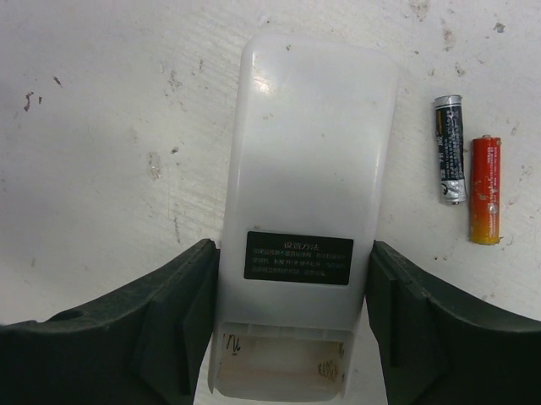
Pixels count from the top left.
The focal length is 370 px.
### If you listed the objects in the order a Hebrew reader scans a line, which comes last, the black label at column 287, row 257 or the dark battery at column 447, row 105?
the black label

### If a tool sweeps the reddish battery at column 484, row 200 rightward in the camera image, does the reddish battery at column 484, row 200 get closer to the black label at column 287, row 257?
no

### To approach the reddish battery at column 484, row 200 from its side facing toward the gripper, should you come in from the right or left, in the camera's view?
left

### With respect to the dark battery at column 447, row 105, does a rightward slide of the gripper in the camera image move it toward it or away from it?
toward it

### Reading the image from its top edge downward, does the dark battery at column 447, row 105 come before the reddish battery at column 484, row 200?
yes

